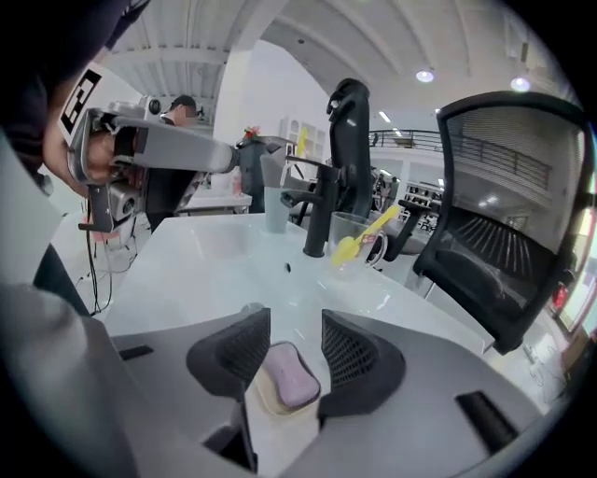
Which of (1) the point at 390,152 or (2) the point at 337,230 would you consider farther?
(1) the point at 390,152

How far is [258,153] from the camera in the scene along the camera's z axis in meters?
1.183

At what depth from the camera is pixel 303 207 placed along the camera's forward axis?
91.6cm

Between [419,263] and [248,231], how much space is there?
0.612 m

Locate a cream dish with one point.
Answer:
[264,397]

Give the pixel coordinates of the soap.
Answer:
(290, 373)

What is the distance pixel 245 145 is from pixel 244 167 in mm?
233

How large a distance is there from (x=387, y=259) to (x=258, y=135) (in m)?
1.478

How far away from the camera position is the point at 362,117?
1.243ft

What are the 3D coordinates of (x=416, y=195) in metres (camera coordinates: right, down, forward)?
(4.470, -1.709, 4.160)

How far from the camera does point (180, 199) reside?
0.387 ft

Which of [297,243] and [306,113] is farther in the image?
[306,113]

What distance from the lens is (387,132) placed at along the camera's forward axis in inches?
171.82

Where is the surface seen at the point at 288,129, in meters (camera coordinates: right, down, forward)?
(-0.131, -2.047, 2.172)

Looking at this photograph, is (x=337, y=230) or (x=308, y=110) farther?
(x=308, y=110)

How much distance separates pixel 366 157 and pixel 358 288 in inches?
19.32

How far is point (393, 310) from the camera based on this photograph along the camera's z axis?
0.177 m

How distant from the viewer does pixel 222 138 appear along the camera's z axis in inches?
48.66

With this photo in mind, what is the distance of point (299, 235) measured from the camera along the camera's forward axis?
38.8 centimetres
